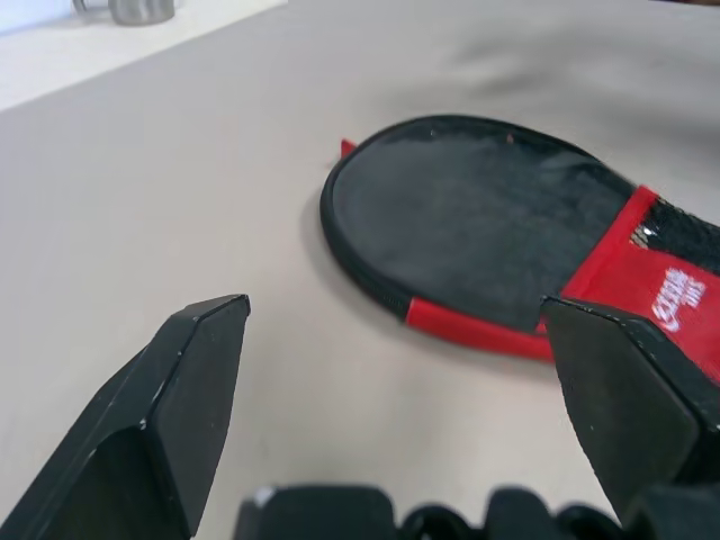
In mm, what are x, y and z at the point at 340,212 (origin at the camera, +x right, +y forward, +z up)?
(-11, 236, 33)

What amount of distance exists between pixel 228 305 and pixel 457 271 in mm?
139

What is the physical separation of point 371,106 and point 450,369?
0.245m

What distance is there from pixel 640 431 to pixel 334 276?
0.172 m

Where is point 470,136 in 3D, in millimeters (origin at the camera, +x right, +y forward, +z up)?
(71, 283, 88)

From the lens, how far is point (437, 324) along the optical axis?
0.633 feet

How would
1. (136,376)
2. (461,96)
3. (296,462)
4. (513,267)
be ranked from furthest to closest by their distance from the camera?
(461,96), (513,267), (296,462), (136,376)

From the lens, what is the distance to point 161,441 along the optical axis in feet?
0.199

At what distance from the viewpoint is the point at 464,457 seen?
6.13 inches

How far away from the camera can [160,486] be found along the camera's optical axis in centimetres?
6.3

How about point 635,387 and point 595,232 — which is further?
point 595,232

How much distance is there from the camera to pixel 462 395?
177 millimetres

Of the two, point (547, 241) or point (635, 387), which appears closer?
point (635, 387)

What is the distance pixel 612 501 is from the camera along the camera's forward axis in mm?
75

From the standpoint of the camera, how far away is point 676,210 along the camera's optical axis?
0.233m

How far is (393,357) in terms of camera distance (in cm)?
19.3

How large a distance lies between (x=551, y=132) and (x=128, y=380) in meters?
0.334

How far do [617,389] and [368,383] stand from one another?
0.118 meters

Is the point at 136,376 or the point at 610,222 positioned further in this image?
the point at 610,222

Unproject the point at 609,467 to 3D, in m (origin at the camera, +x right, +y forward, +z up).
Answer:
(0.043, 0.077, -0.034)

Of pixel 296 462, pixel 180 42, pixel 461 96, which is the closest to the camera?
pixel 296 462

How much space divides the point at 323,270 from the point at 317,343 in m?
0.047

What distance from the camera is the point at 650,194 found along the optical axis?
24.1 centimetres
